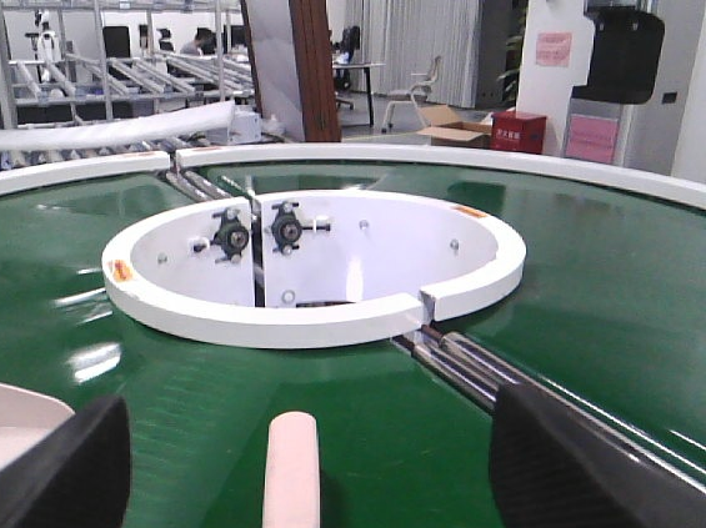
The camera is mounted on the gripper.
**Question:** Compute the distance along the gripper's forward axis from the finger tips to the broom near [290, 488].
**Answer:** 240 mm

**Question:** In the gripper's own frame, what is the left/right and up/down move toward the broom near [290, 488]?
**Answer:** 7 mm left, then 215 mm down

